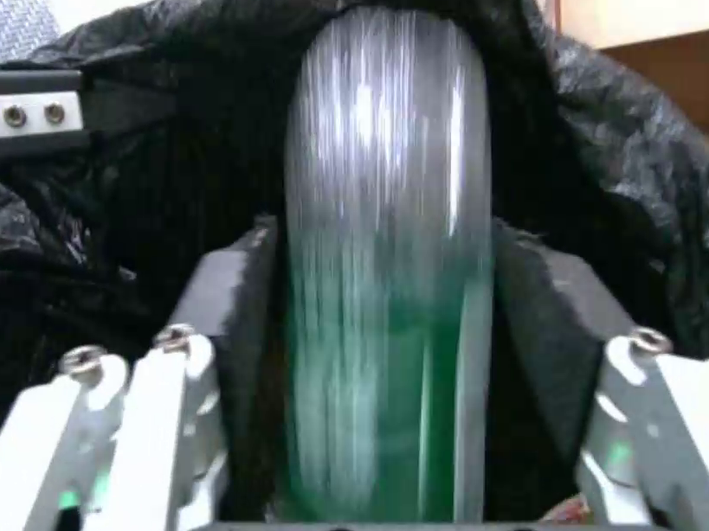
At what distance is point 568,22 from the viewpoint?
98.4cm

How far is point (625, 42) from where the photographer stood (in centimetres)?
92.1

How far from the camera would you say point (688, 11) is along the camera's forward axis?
0.832 m

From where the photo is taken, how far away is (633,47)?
0.927m
